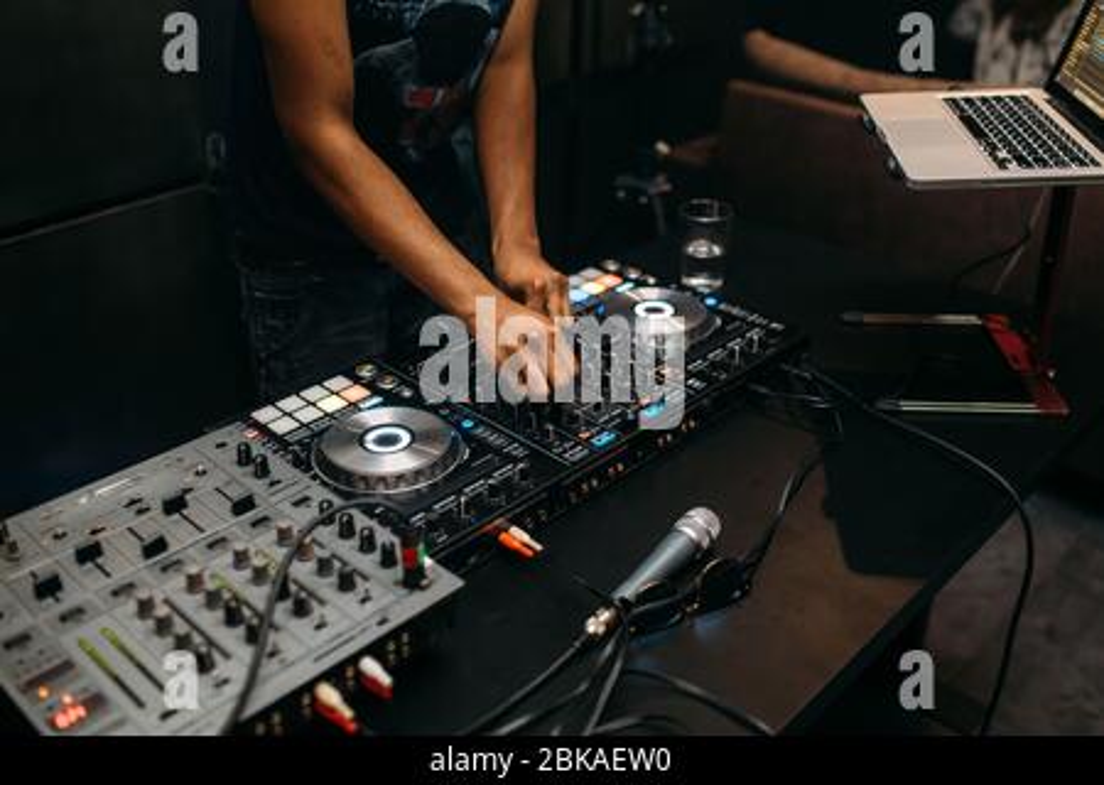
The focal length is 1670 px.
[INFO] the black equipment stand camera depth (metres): 1.8
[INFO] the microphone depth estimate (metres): 1.4
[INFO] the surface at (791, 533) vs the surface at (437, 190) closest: surface at (791, 533)
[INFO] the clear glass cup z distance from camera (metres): 1.9
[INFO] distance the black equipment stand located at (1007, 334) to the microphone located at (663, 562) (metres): 0.6
